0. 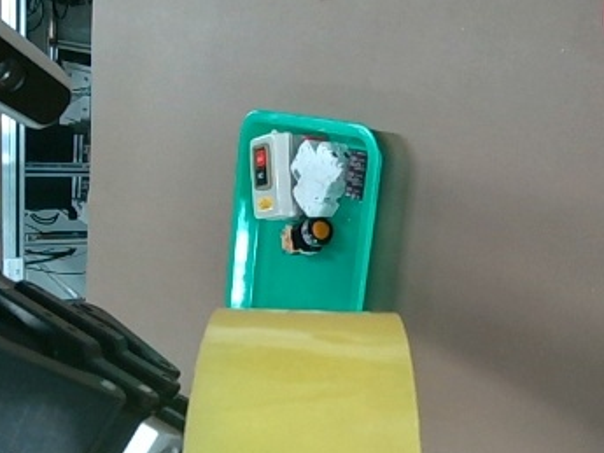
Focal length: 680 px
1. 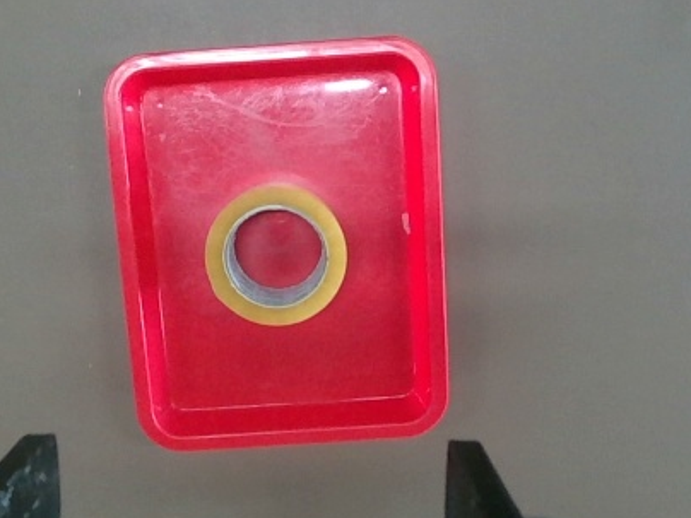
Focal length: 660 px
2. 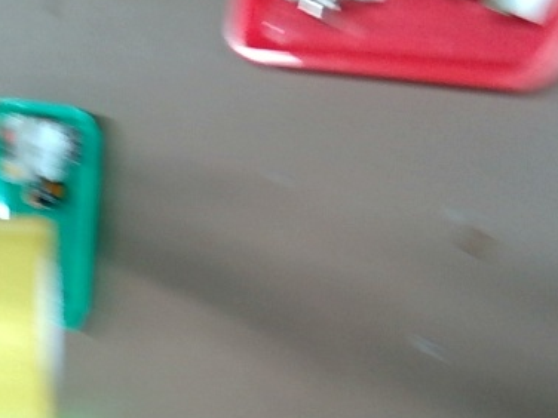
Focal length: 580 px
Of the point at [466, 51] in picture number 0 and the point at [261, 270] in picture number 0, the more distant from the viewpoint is the point at [261, 270] in picture number 0.
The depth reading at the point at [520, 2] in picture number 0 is 24 inches.
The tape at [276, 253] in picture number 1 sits 23 inches from the camera.
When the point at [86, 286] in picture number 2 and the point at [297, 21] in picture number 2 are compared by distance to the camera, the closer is the point at [297, 21] in picture number 2.
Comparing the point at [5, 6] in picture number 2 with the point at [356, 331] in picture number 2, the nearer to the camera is the point at [356, 331] in picture number 2.
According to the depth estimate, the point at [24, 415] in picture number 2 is 11 inches from the camera.
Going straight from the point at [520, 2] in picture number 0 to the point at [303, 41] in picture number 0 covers 12 inches.
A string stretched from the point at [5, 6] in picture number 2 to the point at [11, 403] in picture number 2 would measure 34 inches.
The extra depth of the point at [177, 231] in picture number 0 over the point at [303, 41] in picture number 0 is 11 inches.
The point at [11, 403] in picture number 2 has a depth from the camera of 11 inches.
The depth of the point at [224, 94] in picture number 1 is 21 inches.
